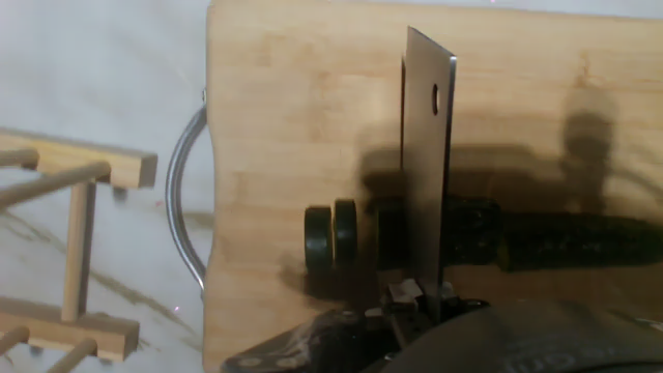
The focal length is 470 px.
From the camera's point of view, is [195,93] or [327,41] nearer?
[327,41]

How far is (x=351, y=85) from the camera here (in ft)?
0.85

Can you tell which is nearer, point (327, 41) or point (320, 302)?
point (327, 41)

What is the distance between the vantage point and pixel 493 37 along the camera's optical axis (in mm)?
253

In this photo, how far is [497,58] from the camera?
25.5 centimetres

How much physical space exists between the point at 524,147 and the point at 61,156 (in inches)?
10.33

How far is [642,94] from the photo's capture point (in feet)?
0.84

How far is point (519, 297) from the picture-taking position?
0.28 m

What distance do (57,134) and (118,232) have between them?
0.07m

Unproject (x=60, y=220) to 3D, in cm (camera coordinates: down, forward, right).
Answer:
(1.9, 29.6, -17.5)

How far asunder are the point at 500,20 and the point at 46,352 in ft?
1.15

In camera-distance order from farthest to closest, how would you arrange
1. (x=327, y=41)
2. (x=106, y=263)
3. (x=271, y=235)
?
(x=106, y=263), (x=271, y=235), (x=327, y=41)

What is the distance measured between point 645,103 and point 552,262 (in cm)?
10.3

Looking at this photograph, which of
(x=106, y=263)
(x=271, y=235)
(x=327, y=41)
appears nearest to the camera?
(x=327, y=41)

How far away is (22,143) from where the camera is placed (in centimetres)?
26.9

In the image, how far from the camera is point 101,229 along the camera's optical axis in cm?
29.7

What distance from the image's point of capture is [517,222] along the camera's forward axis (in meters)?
0.25

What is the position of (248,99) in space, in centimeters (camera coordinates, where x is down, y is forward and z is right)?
(-5.0, 26.2, -5.0)

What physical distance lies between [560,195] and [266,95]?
0.18 metres

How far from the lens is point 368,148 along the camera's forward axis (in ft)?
0.87

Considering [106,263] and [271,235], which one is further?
[106,263]

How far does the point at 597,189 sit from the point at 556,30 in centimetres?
9.1

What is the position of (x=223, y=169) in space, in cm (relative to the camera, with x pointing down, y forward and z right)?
(-1.2, 27.0, -6.6)
